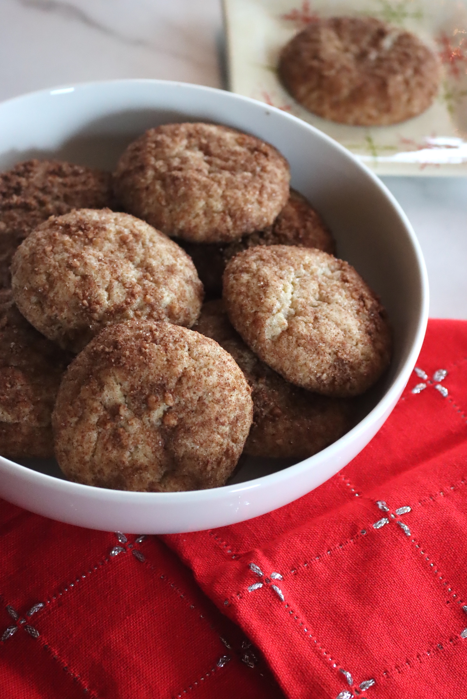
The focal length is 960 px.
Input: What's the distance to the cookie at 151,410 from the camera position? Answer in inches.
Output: 12.9 inches, roughly.
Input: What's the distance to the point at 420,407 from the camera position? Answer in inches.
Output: 16.4 inches, roughly.
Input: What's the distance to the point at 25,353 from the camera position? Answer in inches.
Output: 14.4 inches, roughly.
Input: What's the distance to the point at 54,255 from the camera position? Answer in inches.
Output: 14.1 inches, roughly.
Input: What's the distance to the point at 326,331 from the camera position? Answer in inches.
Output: 14.4 inches, roughly.
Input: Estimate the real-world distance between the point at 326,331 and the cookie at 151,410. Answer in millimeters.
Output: Somewhere around 78 millimeters.
